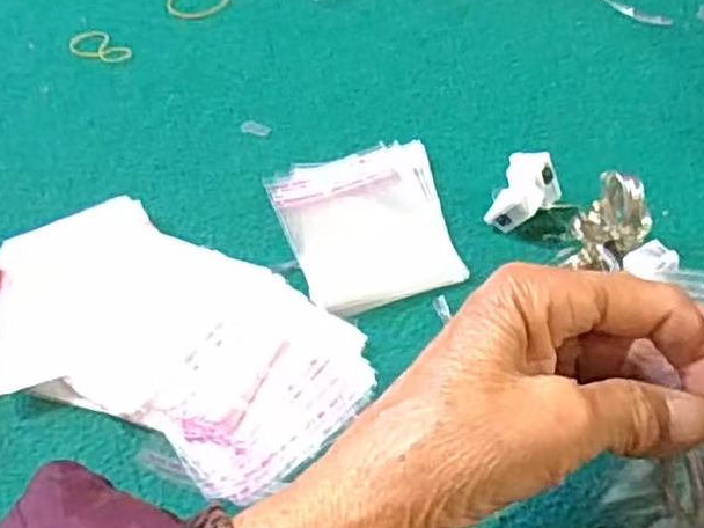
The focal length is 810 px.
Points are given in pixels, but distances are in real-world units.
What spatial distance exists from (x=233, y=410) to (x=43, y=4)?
382 mm

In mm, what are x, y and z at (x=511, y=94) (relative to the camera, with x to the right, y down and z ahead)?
(91, -97, 461)

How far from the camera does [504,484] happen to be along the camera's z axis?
0.212 metres

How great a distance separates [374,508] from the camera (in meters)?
0.213

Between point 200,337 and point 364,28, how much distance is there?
0.255 meters

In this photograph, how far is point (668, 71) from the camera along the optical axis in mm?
463

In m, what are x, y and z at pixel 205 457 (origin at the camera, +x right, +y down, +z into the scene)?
(-0.057, 0.075, 0.321)

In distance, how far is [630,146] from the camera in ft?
1.388

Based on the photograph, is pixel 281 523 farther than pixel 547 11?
No

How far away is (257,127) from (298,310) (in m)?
0.142

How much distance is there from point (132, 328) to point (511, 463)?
8.16 inches

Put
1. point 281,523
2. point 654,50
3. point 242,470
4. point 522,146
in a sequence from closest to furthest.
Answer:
point 281,523 < point 242,470 < point 522,146 < point 654,50

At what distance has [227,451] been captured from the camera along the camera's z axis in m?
0.323

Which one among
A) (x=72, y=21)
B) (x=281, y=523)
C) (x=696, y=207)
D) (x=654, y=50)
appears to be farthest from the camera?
(x=72, y=21)

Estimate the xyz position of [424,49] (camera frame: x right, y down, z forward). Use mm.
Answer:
(45, -133, 497)

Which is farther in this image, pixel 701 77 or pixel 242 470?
pixel 701 77

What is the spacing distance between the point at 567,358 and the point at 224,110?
278mm

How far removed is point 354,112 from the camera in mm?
463

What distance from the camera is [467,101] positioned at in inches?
18.08

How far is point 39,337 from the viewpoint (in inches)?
14.26

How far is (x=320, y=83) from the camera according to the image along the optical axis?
0.484 m

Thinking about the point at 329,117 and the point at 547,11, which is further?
the point at 547,11

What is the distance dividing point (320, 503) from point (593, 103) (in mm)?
312
